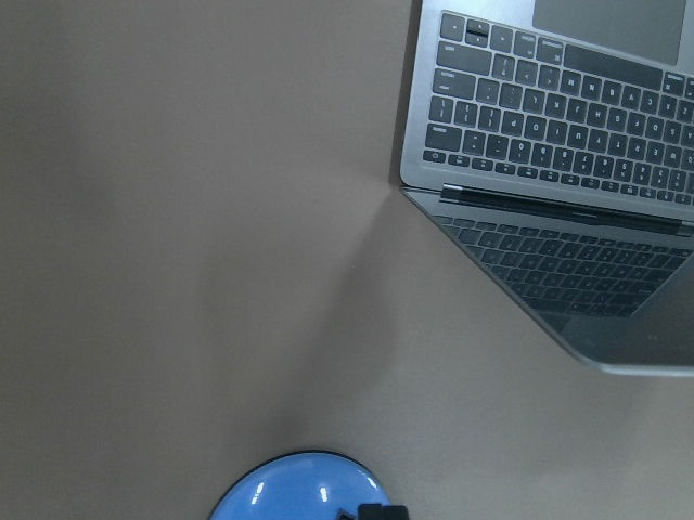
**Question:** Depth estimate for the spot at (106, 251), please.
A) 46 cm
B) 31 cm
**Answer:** B

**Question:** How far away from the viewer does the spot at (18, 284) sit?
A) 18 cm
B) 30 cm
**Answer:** B

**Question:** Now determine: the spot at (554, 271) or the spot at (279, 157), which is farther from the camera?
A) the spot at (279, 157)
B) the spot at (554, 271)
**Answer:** A

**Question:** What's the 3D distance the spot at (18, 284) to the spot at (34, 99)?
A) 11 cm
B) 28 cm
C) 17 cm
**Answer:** A

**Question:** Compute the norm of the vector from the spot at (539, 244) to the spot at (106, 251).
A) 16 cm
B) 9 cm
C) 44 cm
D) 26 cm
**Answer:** D

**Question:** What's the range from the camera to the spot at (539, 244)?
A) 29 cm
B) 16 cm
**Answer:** A

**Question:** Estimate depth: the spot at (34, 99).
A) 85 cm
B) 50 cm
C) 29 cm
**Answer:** C

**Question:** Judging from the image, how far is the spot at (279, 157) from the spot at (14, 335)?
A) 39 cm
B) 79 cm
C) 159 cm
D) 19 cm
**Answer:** D

